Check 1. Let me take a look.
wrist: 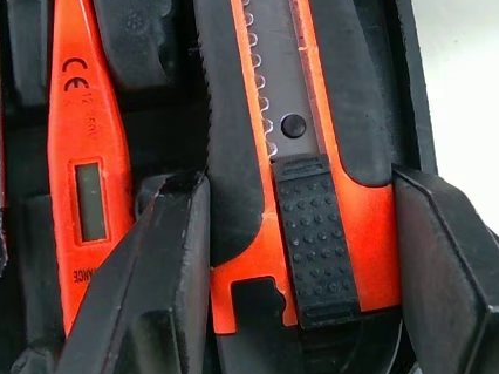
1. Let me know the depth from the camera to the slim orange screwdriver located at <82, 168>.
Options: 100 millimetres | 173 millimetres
100 millimetres
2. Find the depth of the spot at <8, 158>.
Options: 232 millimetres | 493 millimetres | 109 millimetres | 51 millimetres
109 millimetres
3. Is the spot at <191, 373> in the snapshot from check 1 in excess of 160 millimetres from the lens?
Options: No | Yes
No
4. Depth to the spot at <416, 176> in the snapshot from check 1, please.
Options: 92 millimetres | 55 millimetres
92 millimetres
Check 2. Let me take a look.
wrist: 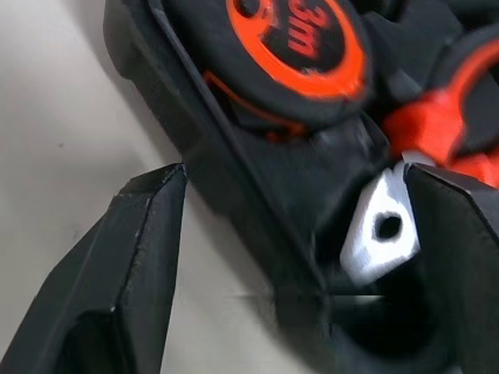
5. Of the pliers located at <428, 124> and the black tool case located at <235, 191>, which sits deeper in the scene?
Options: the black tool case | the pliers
the pliers
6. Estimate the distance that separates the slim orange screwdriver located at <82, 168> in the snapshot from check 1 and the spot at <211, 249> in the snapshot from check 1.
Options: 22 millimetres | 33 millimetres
33 millimetres
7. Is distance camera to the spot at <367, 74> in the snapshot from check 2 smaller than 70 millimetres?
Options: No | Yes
No
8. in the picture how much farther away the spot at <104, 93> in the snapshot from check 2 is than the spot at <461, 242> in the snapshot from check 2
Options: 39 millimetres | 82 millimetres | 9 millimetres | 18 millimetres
39 millimetres
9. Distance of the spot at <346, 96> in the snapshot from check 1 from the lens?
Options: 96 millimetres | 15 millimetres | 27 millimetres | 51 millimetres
96 millimetres
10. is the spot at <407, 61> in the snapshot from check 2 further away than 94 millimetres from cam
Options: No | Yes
Yes
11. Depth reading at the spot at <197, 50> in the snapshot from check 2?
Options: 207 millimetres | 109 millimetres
109 millimetres
